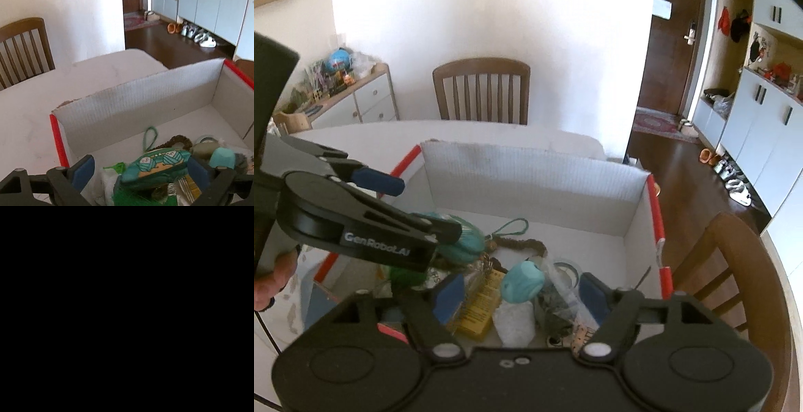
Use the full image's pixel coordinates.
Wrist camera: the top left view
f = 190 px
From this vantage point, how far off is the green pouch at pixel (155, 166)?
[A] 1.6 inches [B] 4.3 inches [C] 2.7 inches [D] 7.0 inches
D
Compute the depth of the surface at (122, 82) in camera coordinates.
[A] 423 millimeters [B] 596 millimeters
A
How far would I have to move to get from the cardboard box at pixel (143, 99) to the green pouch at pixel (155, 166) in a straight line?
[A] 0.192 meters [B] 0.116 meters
B
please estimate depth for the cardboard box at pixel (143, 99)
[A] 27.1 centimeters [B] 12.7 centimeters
A
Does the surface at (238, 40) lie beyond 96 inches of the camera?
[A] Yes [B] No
B
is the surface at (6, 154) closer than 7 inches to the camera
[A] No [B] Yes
A
